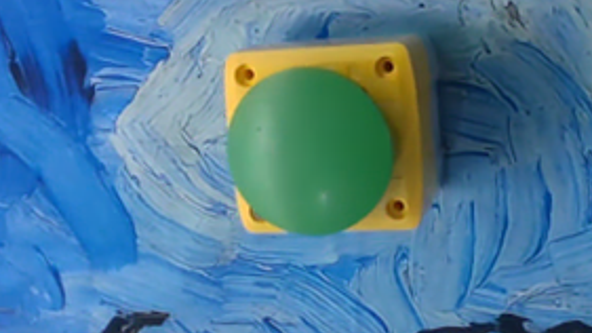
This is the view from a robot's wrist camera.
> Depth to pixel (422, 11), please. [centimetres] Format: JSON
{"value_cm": 38.8}
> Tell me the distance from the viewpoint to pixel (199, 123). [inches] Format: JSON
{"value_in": 16.7}
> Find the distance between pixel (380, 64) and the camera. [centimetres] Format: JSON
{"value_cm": 33.5}
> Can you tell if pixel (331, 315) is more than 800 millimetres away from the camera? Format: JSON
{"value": false}
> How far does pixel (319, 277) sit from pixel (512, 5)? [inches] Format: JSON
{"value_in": 5.7}
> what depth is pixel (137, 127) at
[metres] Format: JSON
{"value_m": 0.433}
